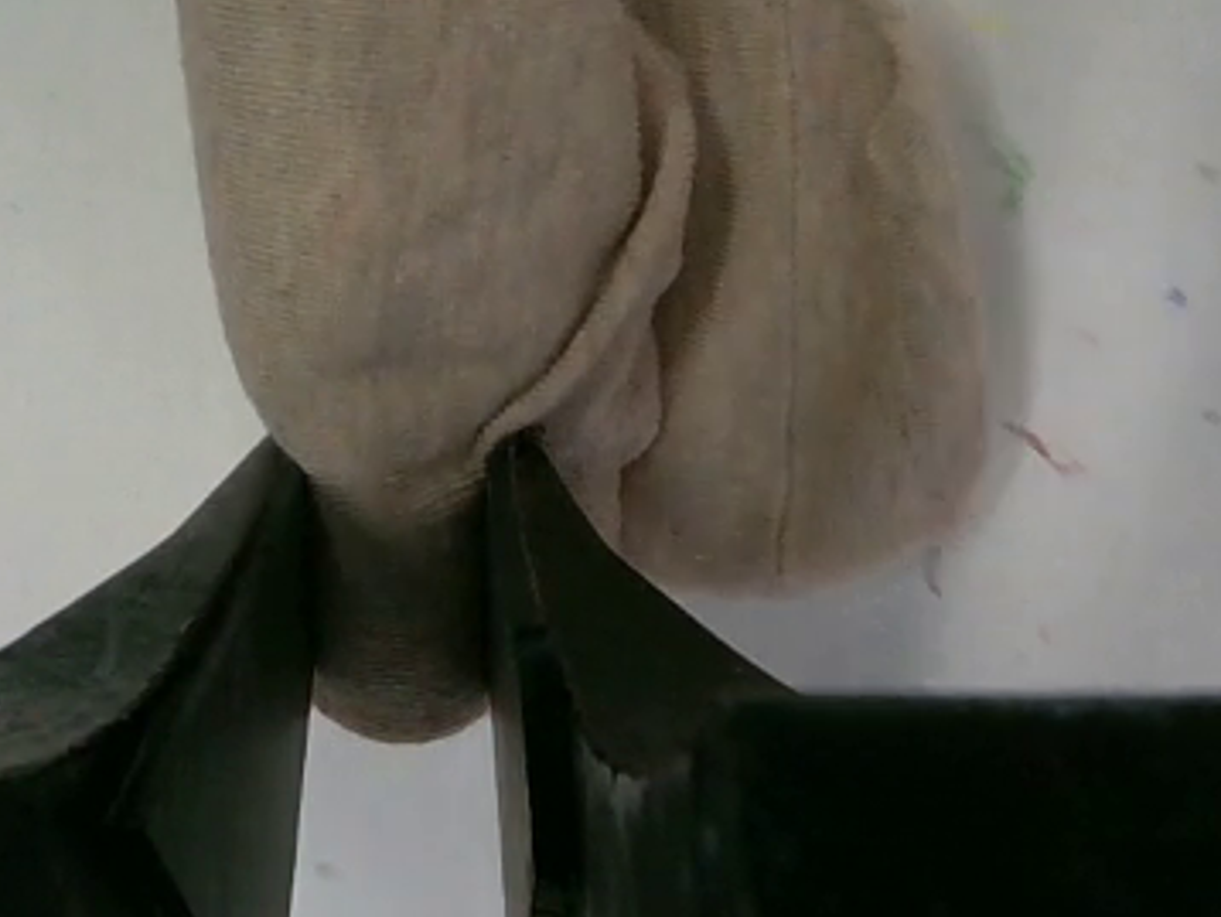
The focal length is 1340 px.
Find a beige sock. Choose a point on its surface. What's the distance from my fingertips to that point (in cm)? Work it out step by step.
Where the fingertips would meet: pixel (402, 456), depth ~ 14.9 cm
Beige sock: pixel (595, 175), depth ~ 11.9 cm
Ahead = object depth - fingertip depth = 11.9 - 14.9 = -3.0 cm
Right of the fingertips ~ 1.8 cm
Down from the fingertips ~ -2.9 cm
Total distance = sqrt(ahead**2 + right**2 + down**2) = sqrt((-3.0)**2 + 1.8**2 + (-2.9)**2) = 4.5 cm
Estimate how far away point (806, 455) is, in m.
0.146
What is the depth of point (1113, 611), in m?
0.148
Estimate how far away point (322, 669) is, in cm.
14.0
